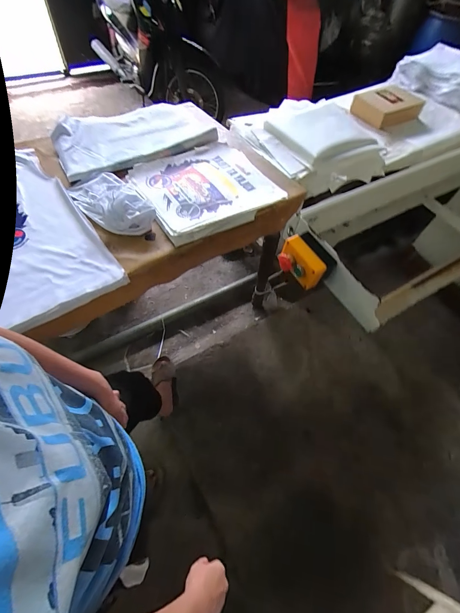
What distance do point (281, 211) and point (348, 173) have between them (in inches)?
11.72

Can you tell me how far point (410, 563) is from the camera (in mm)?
1010

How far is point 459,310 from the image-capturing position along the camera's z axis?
4.743 feet

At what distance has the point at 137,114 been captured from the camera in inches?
46.11

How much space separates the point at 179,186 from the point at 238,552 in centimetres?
135.5

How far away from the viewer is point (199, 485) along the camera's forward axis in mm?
1118

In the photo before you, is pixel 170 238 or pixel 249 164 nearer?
pixel 170 238

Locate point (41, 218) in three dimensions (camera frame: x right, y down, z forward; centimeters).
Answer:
(-55.4, -25.7, 86.7)

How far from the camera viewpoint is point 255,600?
1038 millimetres

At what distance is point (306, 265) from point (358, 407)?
0.95m

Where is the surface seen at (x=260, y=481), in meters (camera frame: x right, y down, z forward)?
(0.118, 0.683, 1.152)

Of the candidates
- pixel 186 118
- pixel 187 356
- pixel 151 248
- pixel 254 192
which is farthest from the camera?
pixel 187 356

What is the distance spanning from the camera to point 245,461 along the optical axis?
1.20m

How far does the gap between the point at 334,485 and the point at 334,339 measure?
63.4 centimetres

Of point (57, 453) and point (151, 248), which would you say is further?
point (151, 248)

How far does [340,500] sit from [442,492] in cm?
39.6

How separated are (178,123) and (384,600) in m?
1.84

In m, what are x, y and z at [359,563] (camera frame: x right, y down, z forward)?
(0.443, 0.881, 1.013)

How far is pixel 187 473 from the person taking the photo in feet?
3.79

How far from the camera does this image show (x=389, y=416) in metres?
1.31

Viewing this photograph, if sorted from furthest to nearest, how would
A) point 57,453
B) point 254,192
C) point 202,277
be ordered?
1. point 202,277
2. point 254,192
3. point 57,453

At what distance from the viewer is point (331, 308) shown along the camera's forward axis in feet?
4.95

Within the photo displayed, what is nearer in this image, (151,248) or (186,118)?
(151,248)
